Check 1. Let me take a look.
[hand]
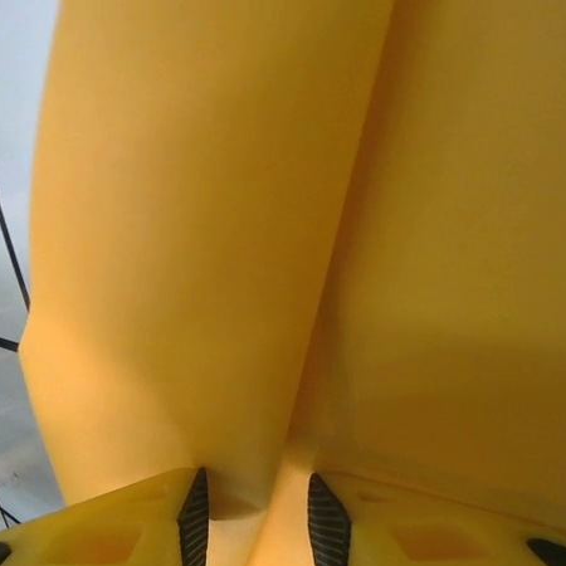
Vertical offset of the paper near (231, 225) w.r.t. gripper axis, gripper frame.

up: 0.049 meters

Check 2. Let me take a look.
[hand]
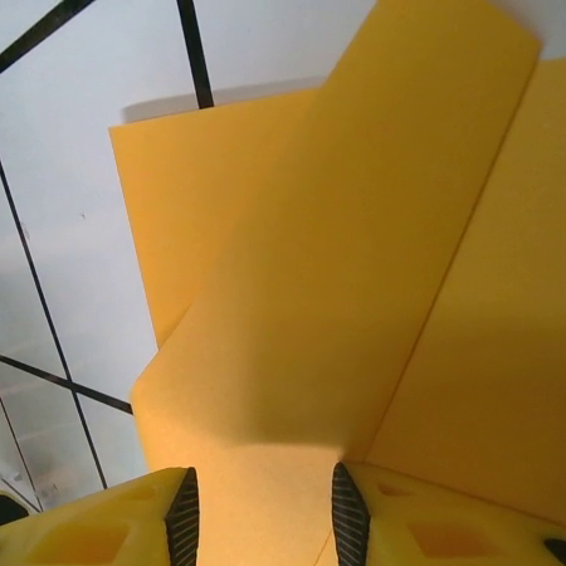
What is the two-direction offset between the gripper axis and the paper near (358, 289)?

right: 0.013 meters, up: 0.041 meters

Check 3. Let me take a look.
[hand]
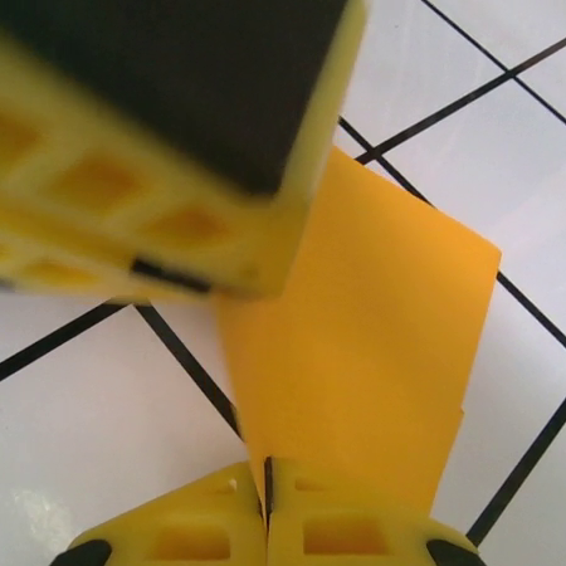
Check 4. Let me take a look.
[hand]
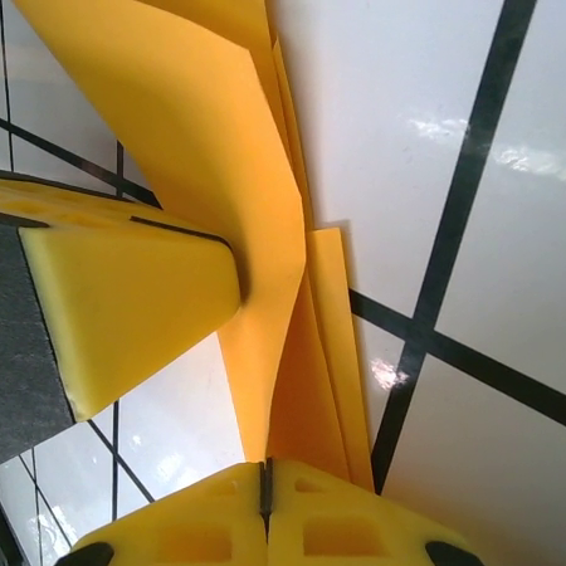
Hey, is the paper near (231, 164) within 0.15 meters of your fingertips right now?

yes

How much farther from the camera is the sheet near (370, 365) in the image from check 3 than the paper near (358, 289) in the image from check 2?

0.056 meters

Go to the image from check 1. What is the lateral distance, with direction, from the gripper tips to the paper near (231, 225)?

left: 0.006 meters

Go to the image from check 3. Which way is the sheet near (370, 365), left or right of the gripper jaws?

right

